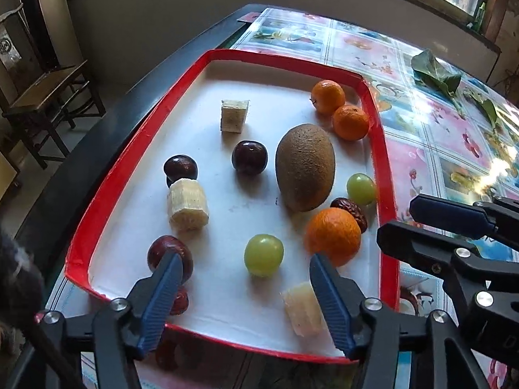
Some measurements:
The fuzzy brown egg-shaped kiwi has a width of 4.0 cm.
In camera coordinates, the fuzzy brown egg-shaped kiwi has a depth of 14.9 cm.
